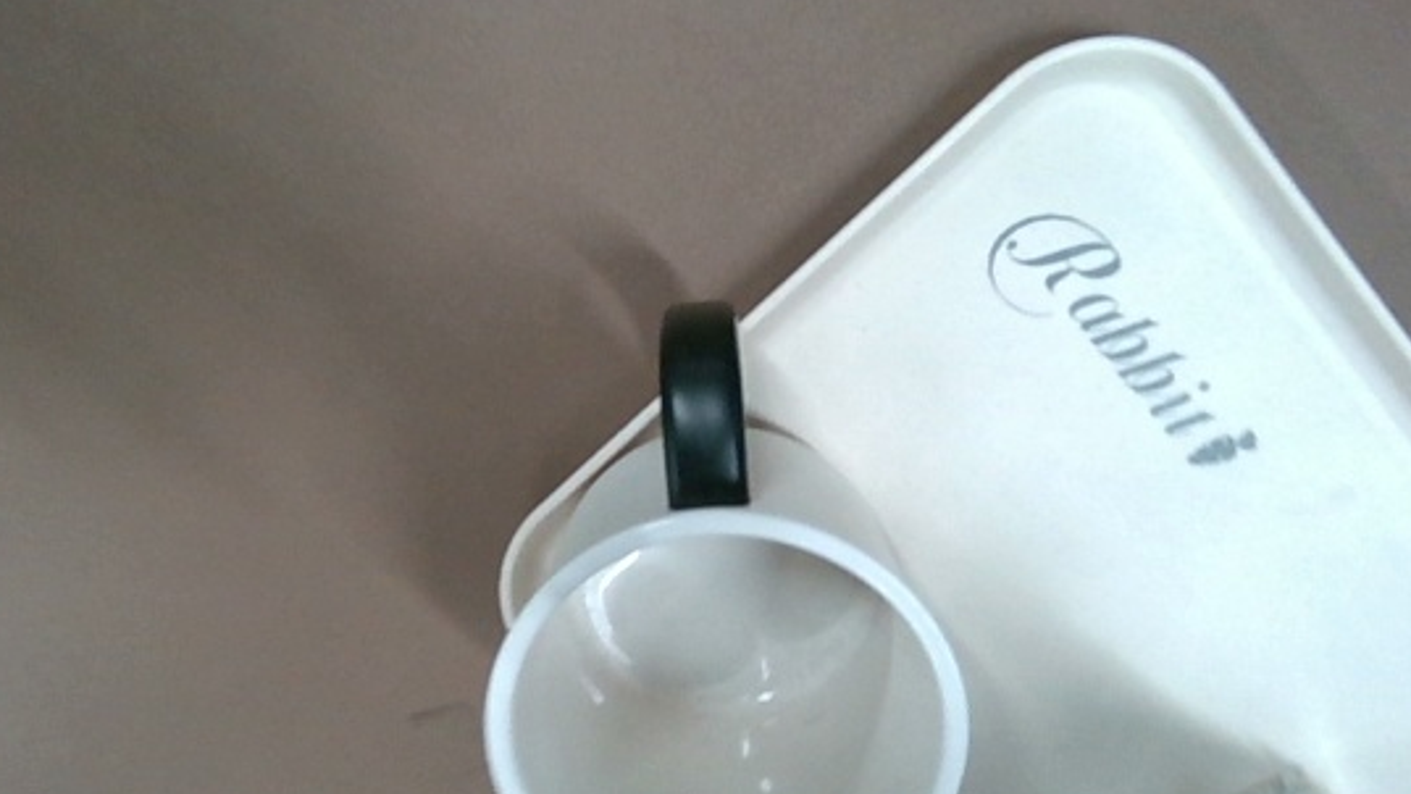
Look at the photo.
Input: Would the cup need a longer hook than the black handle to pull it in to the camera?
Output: yes
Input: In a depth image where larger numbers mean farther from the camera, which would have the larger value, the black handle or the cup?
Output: the cup
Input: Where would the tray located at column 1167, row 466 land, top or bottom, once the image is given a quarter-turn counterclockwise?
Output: top
